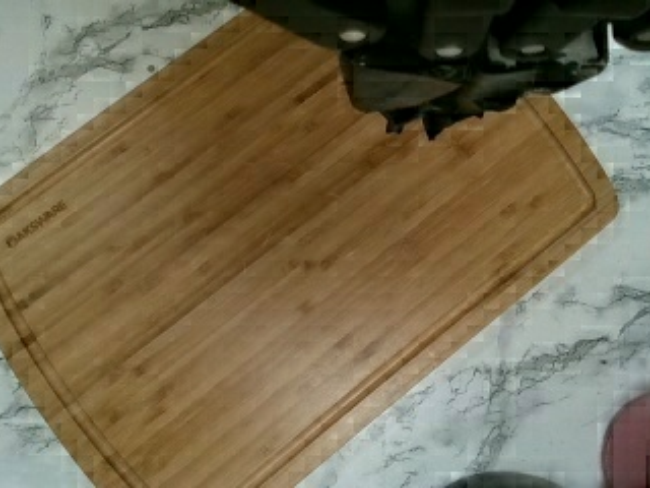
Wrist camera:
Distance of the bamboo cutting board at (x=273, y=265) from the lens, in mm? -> Approx. 443 mm.
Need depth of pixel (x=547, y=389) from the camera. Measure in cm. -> Approx. 44.2 cm.
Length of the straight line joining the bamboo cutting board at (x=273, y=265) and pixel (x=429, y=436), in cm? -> Approx. 15.9 cm.
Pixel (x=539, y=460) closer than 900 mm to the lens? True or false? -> True.
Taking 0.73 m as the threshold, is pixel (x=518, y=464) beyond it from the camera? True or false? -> False.
